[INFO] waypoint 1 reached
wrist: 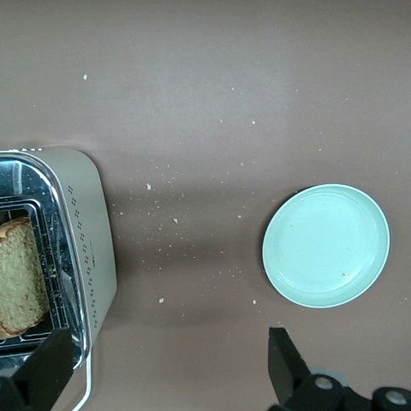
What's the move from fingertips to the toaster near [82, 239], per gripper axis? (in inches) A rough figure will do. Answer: left: 4, up: 0, forward: 8
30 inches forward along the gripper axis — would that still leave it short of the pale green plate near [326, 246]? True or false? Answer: False.
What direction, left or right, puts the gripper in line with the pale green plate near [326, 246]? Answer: right
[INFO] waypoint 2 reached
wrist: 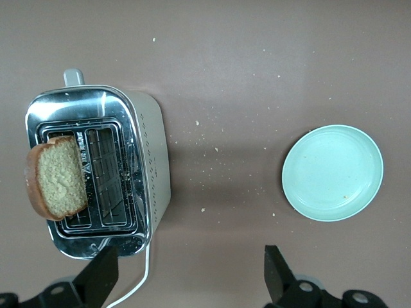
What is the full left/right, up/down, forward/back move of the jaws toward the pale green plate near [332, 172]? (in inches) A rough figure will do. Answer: right: 10, up: 0, forward: 14
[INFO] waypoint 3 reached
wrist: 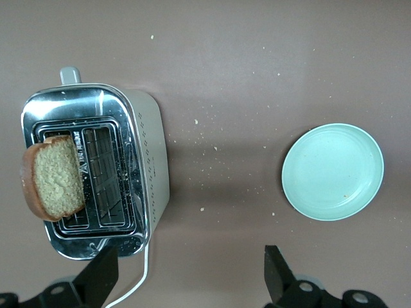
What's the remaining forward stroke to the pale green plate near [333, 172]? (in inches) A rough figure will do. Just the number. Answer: 13
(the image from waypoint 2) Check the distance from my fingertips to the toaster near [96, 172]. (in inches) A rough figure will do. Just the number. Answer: 9
